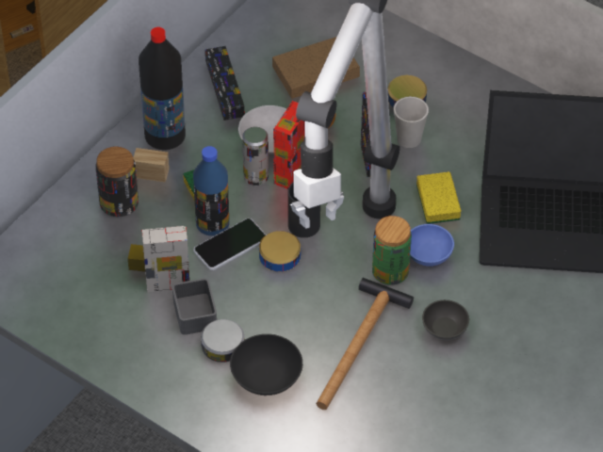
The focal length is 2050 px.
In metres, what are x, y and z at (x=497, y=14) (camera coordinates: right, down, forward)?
(0.422, -0.454, 4.408)

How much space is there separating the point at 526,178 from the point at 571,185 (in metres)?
0.095

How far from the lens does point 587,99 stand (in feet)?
13.705

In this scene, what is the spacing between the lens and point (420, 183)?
13.993 feet

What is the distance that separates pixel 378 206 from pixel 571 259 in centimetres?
40.8

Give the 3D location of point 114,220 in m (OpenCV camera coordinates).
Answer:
(-0.386, -0.011, 4.236)

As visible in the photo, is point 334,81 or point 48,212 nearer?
point 334,81

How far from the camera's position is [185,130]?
14.340ft

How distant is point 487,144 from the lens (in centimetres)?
425.3

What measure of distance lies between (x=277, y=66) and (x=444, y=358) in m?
0.829

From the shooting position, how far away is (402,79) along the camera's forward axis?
4445mm

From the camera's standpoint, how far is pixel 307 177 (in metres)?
3.740

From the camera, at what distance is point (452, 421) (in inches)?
154.60

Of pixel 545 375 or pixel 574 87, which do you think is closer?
pixel 545 375

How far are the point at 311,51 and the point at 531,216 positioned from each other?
0.639 meters

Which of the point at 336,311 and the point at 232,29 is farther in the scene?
the point at 232,29

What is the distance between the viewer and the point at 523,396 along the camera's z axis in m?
3.963
